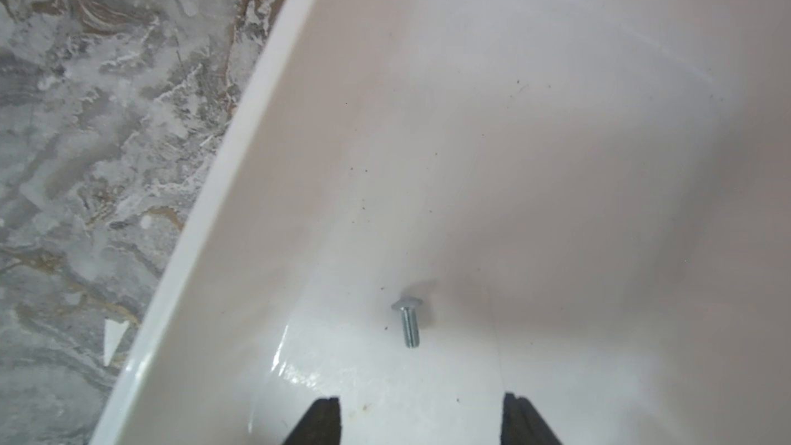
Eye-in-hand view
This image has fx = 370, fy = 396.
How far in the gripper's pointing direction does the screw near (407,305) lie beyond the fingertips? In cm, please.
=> 5.3 centimetres
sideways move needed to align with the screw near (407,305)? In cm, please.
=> Left 0.8 centimetres
